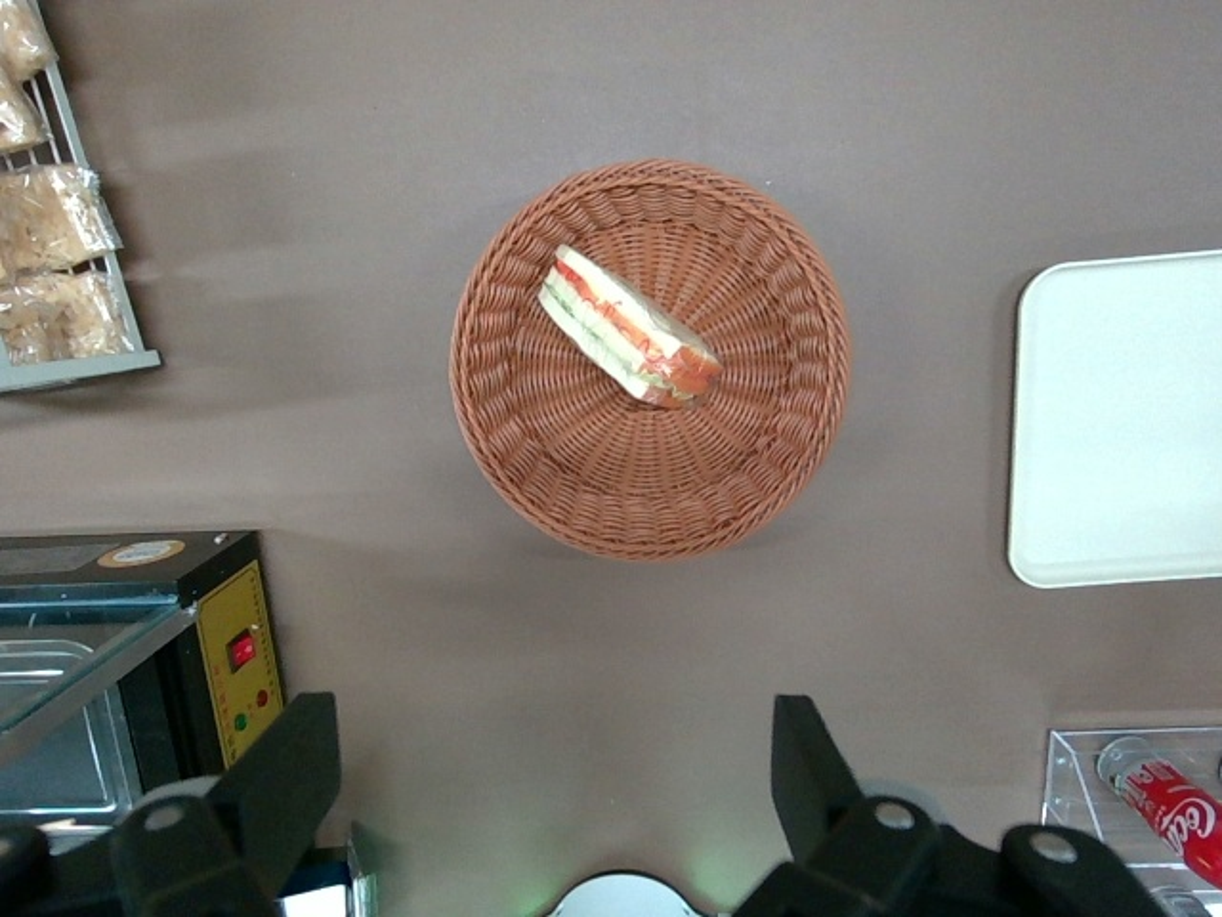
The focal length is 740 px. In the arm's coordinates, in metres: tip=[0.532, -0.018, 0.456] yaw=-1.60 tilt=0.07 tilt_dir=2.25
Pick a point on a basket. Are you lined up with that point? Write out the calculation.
Basket: at (617, 476)
Where the gripper would land: (626, 418)
Error right in the picture ≈ -0.008 m
Error up in the picture ≈ -0.047 m
Picture right, in the arm's axes = (cos(yaw), sin(yaw)) = (cos(-1.60), sin(-1.60)) = (-0.029, -1.000)
Picture up, in the arm's axes = (-sin(yaw), cos(yaw)) = (1.000, -0.029)
Move = error right · picture right + error up · picture up = -0.008 · (-0.029, -1.000) + (-0.047) · (1.000, -0.029) = (-0.047, 0.009) m
Goal = tip + move = (0.532, -0.018) + (-0.047, 0.009) = (0.485, -0.009) m
Distance to move = √((-0.047)² + 0.009²) = 0.048 m
Lined up (within 0.02 m)? 0.048 ≥ 0.02, so no
